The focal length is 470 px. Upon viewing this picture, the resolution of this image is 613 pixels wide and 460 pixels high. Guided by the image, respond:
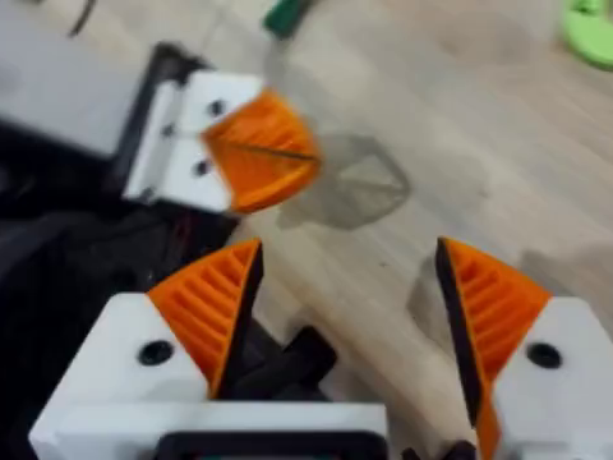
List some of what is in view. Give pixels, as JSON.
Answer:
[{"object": "small dark green vegetable", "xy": [286, 13]}]

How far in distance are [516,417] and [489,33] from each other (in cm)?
37.6

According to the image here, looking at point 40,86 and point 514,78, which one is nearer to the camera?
point 40,86

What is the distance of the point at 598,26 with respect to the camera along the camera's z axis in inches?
12.80

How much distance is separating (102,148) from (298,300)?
0.25 metres

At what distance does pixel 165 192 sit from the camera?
0.985 feet

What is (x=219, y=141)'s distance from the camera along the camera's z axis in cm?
29.1

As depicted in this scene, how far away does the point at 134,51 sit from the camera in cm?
57.9

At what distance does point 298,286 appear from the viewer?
474 mm

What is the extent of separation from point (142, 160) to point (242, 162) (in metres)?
0.06

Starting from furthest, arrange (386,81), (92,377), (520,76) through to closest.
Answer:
(386,81) → (520,76) → (92,377)

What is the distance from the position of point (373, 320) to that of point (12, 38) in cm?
33.8

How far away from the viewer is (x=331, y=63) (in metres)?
0.45

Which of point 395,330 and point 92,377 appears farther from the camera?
point 395,330

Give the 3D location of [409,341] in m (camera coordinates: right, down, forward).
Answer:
(0.093, 0.102, 0.420)

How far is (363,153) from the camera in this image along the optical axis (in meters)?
0.44

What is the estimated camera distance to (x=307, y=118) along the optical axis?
0.47 meters

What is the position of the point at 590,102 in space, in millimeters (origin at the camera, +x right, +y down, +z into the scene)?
(220, -99, 346)
